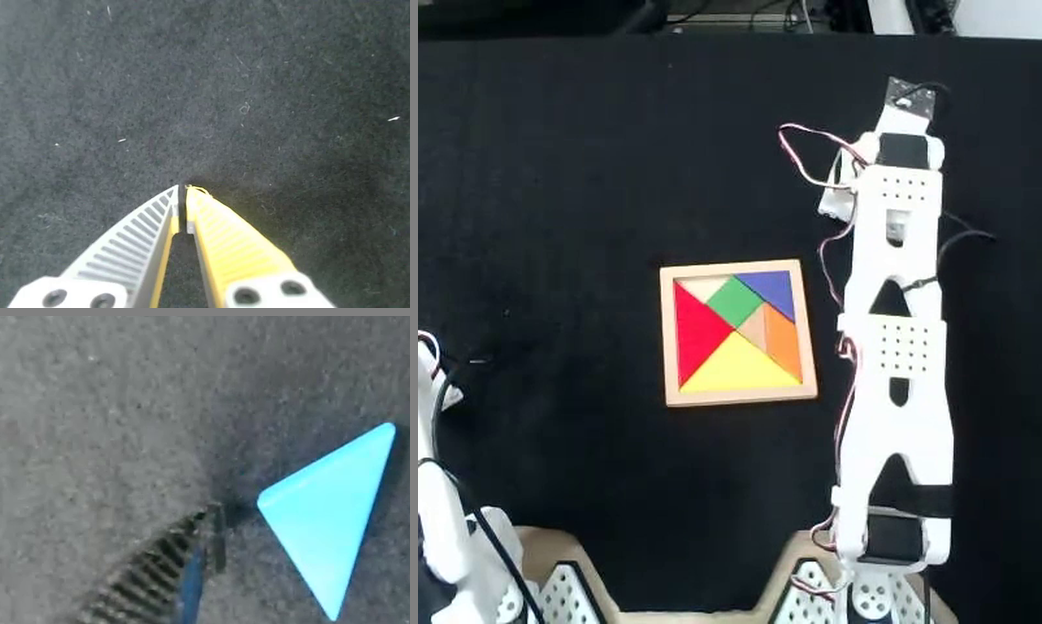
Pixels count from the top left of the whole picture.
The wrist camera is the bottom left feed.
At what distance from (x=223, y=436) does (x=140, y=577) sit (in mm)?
36

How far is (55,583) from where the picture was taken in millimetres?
137

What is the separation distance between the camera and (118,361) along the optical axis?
0.114m

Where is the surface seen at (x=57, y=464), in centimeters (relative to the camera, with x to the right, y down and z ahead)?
(-3.5, -0.1, 12.5)

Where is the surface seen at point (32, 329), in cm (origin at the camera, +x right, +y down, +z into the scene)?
(-3.8, -3.1, 11.5)

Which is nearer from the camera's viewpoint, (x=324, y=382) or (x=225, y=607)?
(x=324, y=382)

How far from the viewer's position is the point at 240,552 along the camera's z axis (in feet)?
0.404

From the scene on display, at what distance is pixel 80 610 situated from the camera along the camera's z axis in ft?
0.306

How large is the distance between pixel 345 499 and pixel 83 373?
2.58 inches

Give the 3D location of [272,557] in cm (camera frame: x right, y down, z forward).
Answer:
(1.6, 2.1, 12.2)

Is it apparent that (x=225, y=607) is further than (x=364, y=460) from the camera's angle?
Yes

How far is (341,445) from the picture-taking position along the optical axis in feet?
0.358

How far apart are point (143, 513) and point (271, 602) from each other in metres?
0.039

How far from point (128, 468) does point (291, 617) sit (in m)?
0.055

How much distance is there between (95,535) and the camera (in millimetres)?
130

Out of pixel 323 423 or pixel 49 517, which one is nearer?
pixel 323 423

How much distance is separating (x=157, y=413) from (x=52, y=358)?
2.7 cm

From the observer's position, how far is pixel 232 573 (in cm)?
12.5

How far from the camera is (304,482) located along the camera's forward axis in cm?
11.0

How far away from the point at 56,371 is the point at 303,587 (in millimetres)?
78

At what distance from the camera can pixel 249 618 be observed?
128mm
